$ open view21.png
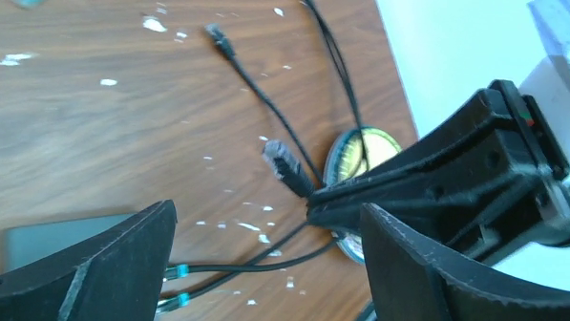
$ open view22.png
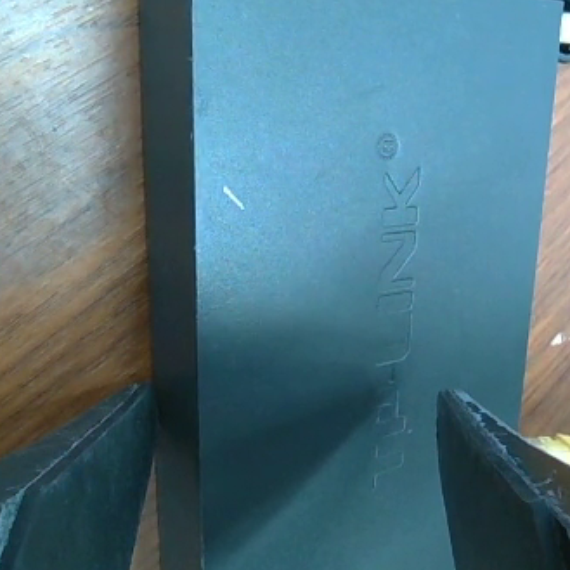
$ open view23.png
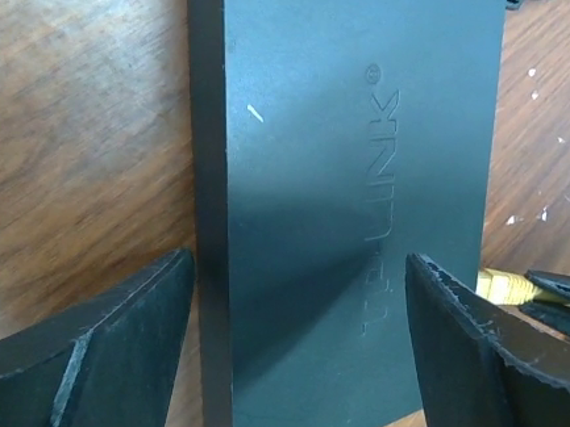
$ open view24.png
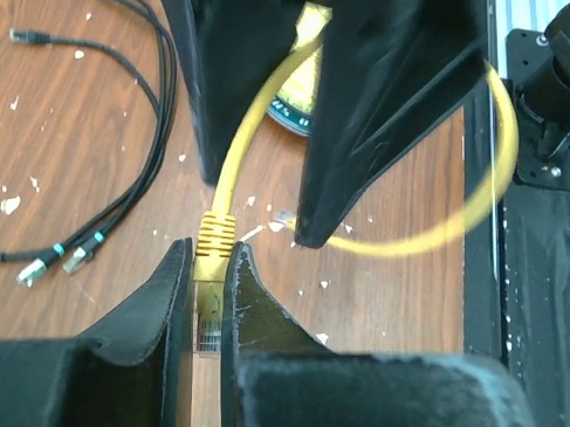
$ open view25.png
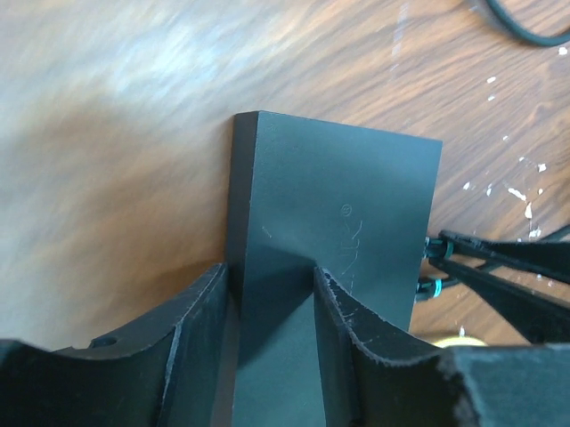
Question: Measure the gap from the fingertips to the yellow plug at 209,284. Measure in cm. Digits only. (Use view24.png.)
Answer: 1.5

